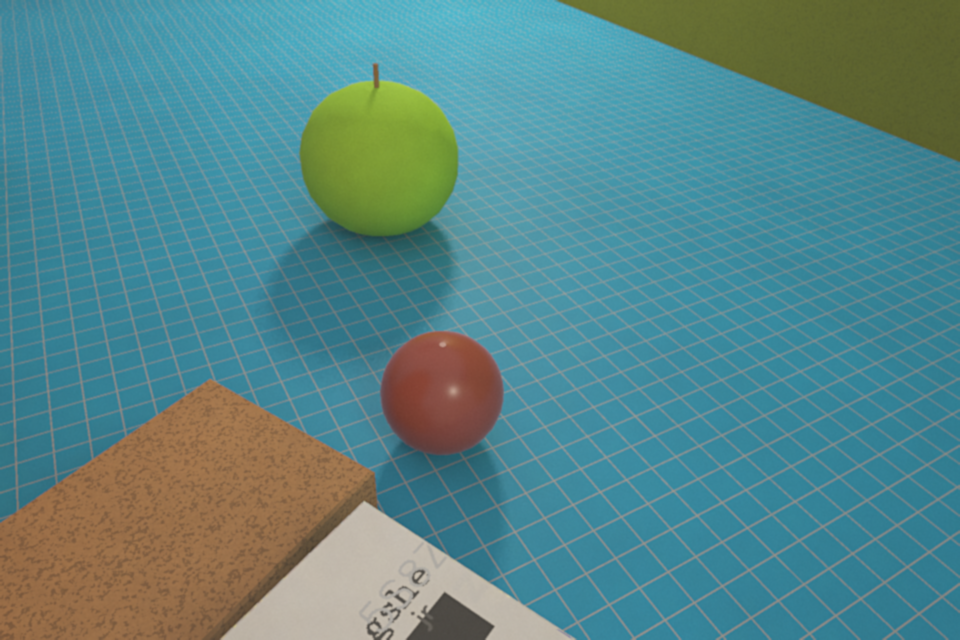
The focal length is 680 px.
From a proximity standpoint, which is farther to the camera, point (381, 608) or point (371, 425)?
point (371, 425)

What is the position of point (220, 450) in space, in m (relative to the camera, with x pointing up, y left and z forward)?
(-0.034, 0.068, 0.179)

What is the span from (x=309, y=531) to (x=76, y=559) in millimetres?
51

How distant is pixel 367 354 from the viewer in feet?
0.867

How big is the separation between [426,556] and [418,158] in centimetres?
20.3

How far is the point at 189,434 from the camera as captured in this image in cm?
18.3

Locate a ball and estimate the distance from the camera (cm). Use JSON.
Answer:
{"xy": [442, 392], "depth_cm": 20.0}

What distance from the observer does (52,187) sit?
0.362 meters

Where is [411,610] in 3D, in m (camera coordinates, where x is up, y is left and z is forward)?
(-0.051, 0.012, 0.119)

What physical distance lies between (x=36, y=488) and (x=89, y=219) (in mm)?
174

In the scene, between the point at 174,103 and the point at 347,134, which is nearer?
the point at 347,134

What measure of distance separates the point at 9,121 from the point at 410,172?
30.5 cm

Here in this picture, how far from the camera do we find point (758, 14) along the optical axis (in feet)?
1.751

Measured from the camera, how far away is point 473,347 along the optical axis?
21.1 centimetres

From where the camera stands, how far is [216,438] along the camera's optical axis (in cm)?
18.3

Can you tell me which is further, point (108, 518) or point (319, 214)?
point (319, 214)

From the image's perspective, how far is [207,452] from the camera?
0.179 metres

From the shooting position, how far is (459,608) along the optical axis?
119 mm
